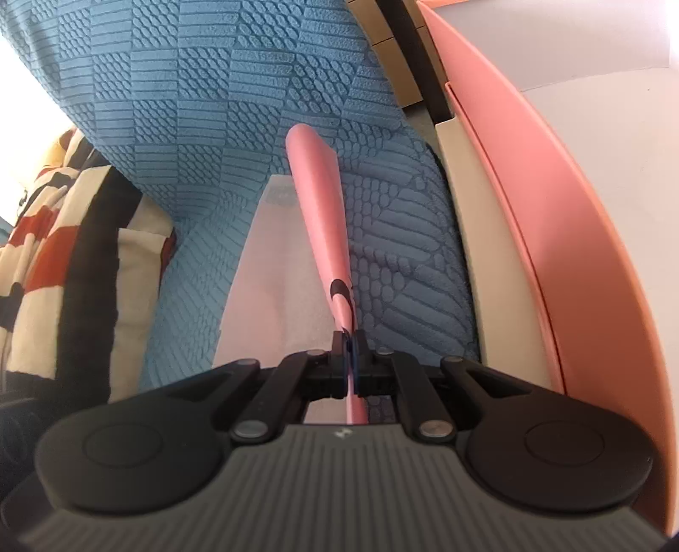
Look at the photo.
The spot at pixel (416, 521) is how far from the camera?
3.5 centimetres
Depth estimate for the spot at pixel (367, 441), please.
5.4 centimetres
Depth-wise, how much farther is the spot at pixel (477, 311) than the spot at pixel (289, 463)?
15.6 centimetres
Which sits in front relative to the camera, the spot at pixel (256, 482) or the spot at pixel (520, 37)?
The spot at pixel (256, 482)
